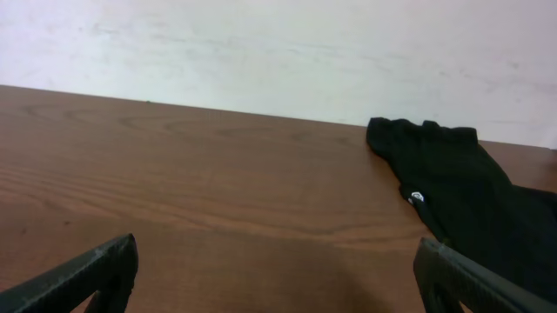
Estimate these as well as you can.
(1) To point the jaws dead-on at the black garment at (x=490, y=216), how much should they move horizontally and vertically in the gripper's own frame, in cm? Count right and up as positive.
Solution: [27.2, -14.8]
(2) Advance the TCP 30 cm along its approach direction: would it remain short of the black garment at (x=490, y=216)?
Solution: Nope
